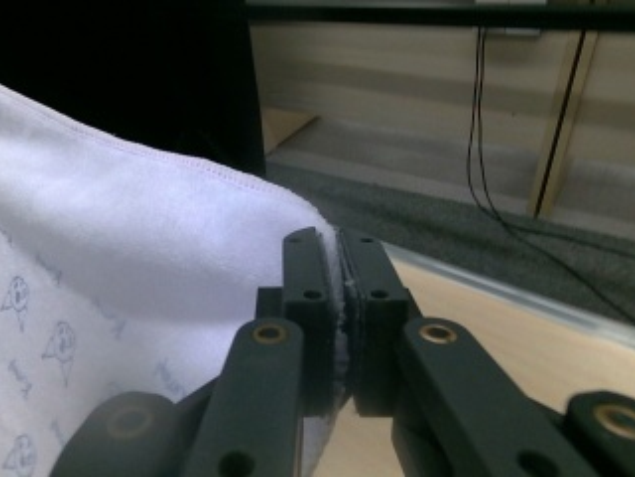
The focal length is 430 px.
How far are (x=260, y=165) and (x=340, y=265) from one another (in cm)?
153.9

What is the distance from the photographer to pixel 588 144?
4.079ft

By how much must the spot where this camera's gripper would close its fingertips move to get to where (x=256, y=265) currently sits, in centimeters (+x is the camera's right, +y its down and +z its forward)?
(-1.7, -0.1, 0.0)

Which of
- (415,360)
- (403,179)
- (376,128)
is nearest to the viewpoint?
(415,360)

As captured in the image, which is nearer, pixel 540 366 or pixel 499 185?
pixel 540 366

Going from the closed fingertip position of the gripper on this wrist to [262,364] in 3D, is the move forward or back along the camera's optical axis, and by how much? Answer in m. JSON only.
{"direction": "back", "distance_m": 0.051}

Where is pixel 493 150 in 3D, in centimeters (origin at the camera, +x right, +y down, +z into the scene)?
(61.9, -31.3, 156.8)

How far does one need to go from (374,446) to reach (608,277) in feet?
3.916

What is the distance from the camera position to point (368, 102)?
1567mm

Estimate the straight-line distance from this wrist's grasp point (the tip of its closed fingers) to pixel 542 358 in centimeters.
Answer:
31.3

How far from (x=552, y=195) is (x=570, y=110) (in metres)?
0.284

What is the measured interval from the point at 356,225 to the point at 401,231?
0.163 metres

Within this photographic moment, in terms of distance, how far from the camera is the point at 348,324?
0.085 m

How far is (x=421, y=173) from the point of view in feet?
5.701

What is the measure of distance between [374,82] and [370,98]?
0.199 feet

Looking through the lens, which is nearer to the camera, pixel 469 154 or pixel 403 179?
pixel 469 154

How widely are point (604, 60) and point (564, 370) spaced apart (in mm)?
1074

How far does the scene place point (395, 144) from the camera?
1.938 metres

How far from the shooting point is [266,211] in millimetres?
118

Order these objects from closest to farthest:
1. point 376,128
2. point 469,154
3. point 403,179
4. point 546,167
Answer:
point 546,167
point 469,154
point 403,179
point 376,128

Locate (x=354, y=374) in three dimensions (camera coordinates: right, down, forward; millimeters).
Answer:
(7, 26, 83)

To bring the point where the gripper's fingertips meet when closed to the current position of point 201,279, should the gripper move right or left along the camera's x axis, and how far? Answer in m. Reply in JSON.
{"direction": "left", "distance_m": 0.034}

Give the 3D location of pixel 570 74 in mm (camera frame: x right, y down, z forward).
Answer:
(658, -428, 1165)

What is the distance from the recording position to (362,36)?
1.438 metres

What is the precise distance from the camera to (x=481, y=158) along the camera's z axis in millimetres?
1485

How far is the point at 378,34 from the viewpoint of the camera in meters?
1.406

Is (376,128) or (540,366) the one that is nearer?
(540,366)
